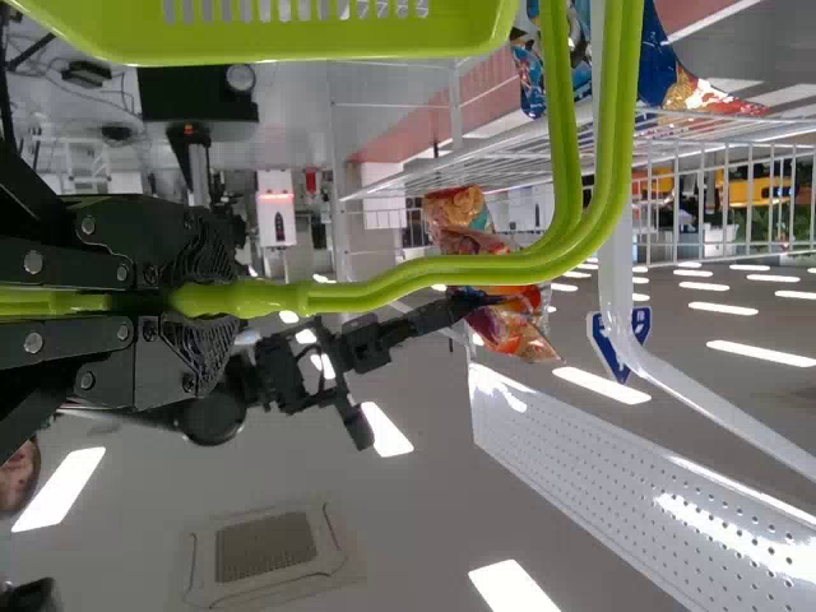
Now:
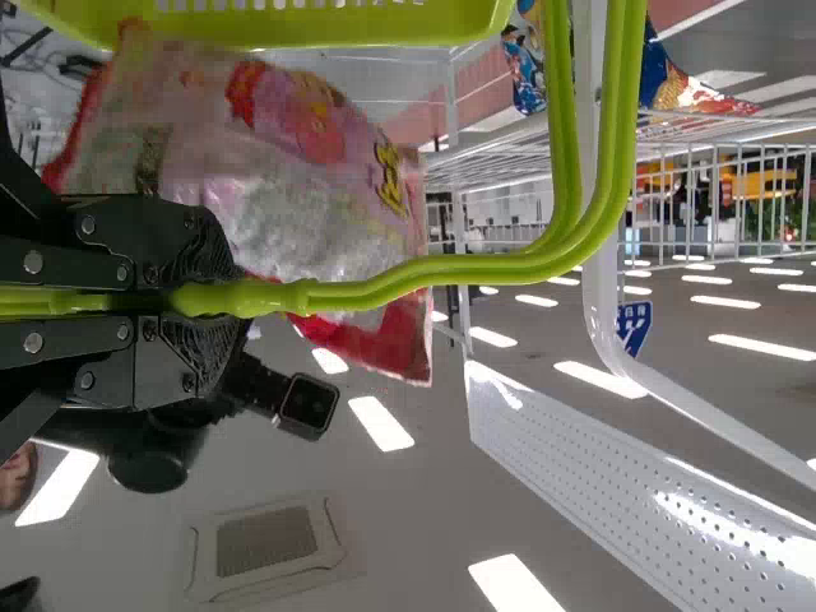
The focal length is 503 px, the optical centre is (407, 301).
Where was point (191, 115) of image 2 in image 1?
moved
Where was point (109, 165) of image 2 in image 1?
moved
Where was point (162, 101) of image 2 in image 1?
moved
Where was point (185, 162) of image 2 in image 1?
moved
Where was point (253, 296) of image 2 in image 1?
moved
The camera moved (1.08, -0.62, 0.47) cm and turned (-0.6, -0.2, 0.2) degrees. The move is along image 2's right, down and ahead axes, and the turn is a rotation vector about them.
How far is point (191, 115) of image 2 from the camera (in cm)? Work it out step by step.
Same point in image 1: it moved, so can't triangulate
Estimated depth ~ 21.7 cm
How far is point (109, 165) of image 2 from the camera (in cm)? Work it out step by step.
Same point in image 1: it moved, so can't triangulate
Estimated depth ~ 20.9 cm
